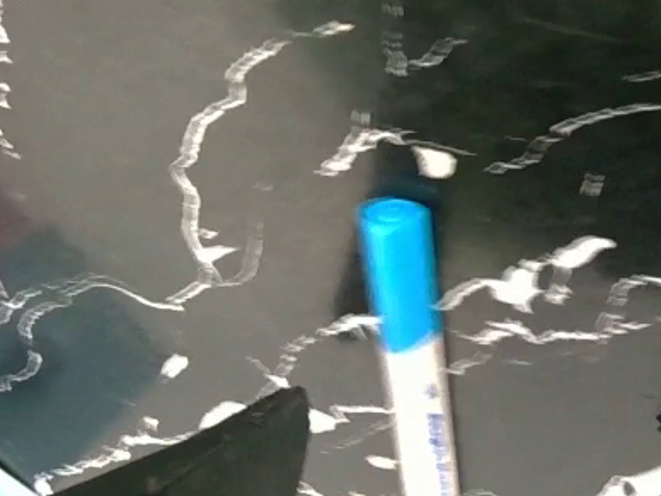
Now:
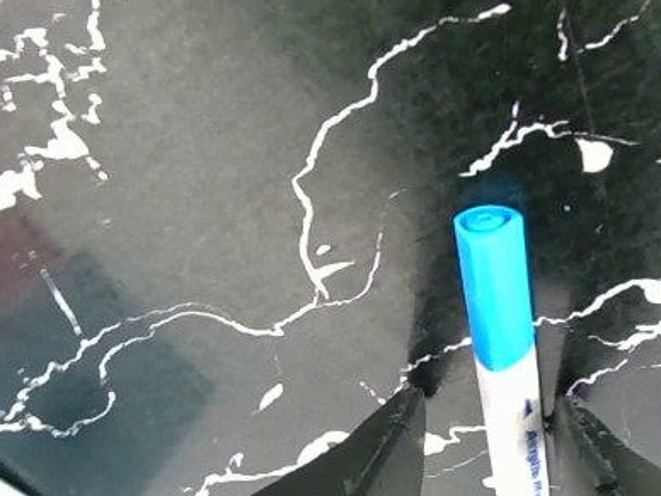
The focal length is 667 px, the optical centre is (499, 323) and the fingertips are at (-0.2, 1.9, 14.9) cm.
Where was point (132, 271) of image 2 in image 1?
[47, 243]
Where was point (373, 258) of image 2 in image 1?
[256, 245]
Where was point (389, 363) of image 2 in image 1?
[276, 343]
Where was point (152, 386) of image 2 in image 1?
[76, 350]
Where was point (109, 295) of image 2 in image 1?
[30, 264]
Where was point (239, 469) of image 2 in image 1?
[154, 432]
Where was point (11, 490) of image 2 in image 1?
out of view
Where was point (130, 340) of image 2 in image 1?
[51, 306]
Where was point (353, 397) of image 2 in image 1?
[247, 373]
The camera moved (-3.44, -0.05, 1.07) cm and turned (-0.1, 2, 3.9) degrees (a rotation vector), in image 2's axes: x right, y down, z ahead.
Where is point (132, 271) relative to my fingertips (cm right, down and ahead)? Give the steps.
Same point in image 1: (47, 243)
Lens distortion: small
Corrected for the turn = (47, 243) rotated by (0.1, -2, -3.9) degrees = (8, 272)
Shift in x = 8 - 132 = -124 px
Pixels from centre = 8 - 499 = -491 px
Depth = (focal length × move right - pixels from centre × move ahead) / shift = (667 × (-3.44) - (-491) × 1.07) / (-124) = (-2294.48 - (-525.37)) / (-124) = -1769.11 / (-124) = 14.3 cm
Right of the camera = (x - centre x) × depth / focal length = (132 - 499) × 14.3 / 667 = -7.9 cm
Down from the camera = (y - centre y) × depth / focal length = (271 - 323) × 14.3 / 667 = -1.1 cm
From the fingertips = (right, down, depth) - fingertips = (-7.9, -1.1, 14.3) - (-0.2, 1.9, 14.9) = (-7.7, -3.0, -0.6) cm
Between the fingers? no
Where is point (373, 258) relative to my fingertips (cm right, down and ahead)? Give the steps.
Same point in image 1: (256, 245)
Lens distortion: small
Corrected for the turn = (256, 245) rotated by (0.1, -2, -3.9) degrees = (224, 260)
Shift in x = 224 - 373 = -149 px
Pixels from centre = 224 - 499 = -275 px
Depth = (focal length × move right - pixels from centre × move ahead) / shift = (667 × (-3.44) - (-275) × 1.07) / (-149) = (-2294.48 - (-294.25)) / (-149) = -2000.23 / (-149) = 13.4 cm
Right of the camera = (x - centre x) × depth / focal length = (373 - 499) × 13.4 / 667 = -2.5 cm
Down from the camera = (y - centre y) × depth / focal length = (258 - 323) × 13.4 / 667 = -1.3 cm
From the fingertips = (right, down, depth) - fingertips = (-2.5, -1.3, 13.4) - (-0.2, 1.9, 14.9) = (-2.3, -3.2, -1.5) cm
Between the fingers? no
